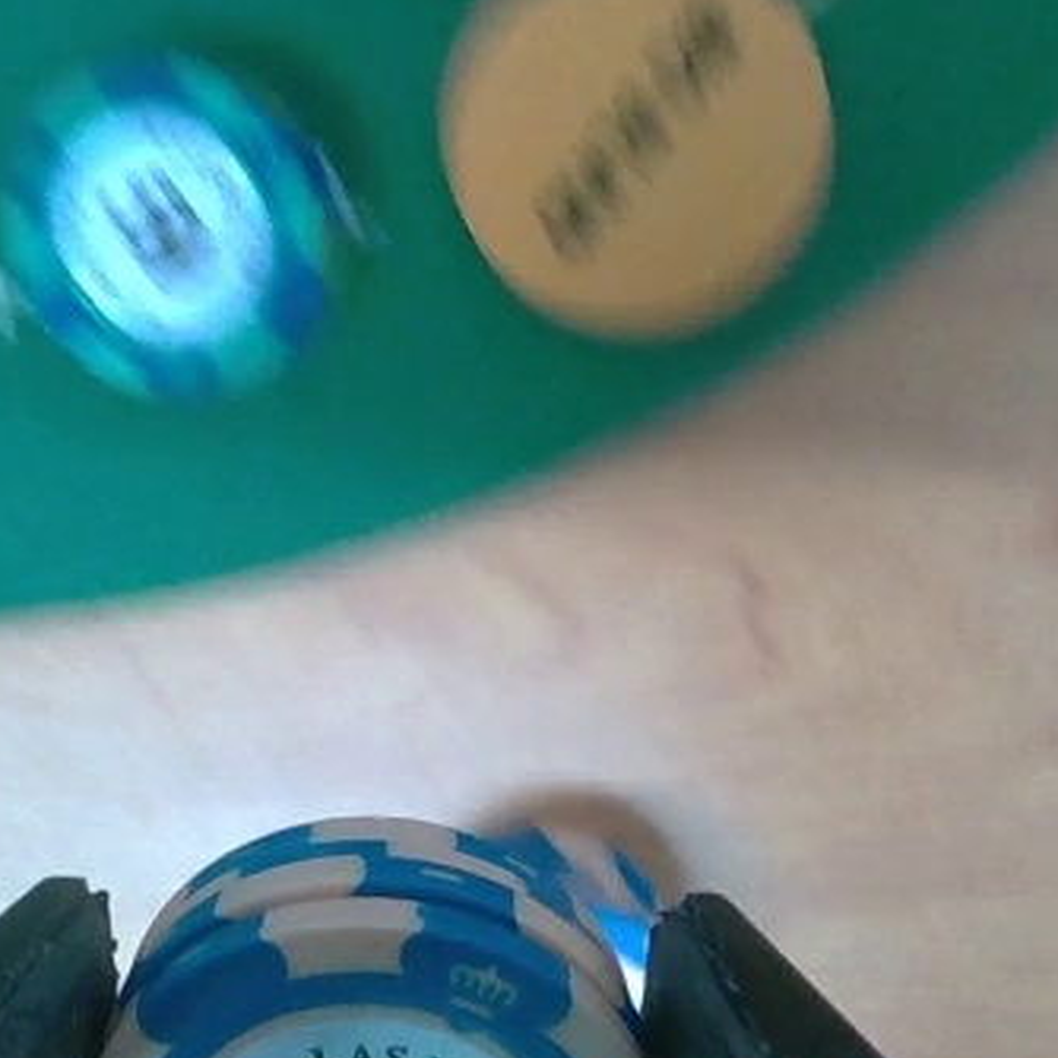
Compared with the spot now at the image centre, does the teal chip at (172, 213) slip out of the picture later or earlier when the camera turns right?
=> Earlier
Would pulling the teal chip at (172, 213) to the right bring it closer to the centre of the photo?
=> Yes
